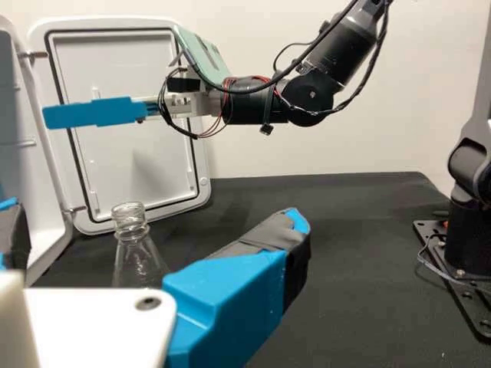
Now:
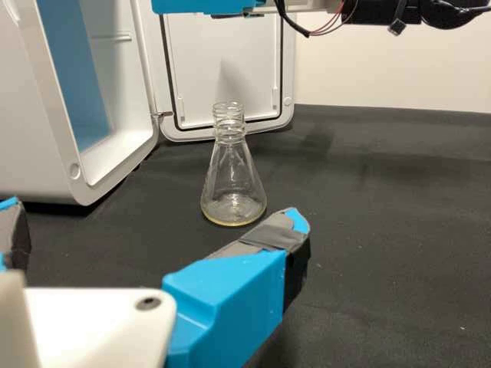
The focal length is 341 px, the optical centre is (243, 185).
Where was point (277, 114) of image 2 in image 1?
[195, 194]
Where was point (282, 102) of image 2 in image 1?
[198, 182]
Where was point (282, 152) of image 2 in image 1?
[201, 231]
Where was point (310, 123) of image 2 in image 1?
[229, 197]
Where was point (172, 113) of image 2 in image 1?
[85, 207]
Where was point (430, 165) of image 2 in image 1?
[331, 229]
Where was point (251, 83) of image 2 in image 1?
[165, 169]
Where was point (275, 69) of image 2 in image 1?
[187, 154]
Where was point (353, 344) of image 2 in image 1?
out of view
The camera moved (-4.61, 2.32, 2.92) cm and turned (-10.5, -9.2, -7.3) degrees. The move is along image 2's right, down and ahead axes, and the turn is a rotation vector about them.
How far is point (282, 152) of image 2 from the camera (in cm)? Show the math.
In image 1: (201, 231)
Lens distortion: small
Corrected for the turn = (201, 231) rotated by (10.5, 9.2, 7.3) degrees = (255, 166)
Shift in x = 255 − 282 = -27 px
Pixels from centre = 255 − 243 = 12 px
Depth = (focal length × move right − pixels from centre × move ahead) ÷ shift = (341 × (-4.61) − 12 × 2.92) ÷ (-27) = (-1572.01 − 35.04) ÷ (-27) = -1607.05 ÷ (-27) = 59.5 cm
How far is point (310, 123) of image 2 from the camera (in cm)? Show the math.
In image 1: (229, 197)
Lens distortion: small
Corrected for the turn = (229, 197) rotated by (10.5, 9.2, 7.3) degrees = (287, 136)
Shift in x = 287 − 310 = -23 px
Pixels from centre = 287 − 243 = 44 px
Depth = (focal length × move right − pixels from centre × move ahead) ÷ shift = (341 × (-4.61) − 44 × 2.92) ÷ (-23) = (-1572.01 − 128.48) ÷ (-23) = -1700.49 ÷ (-23) = 73.9 cm
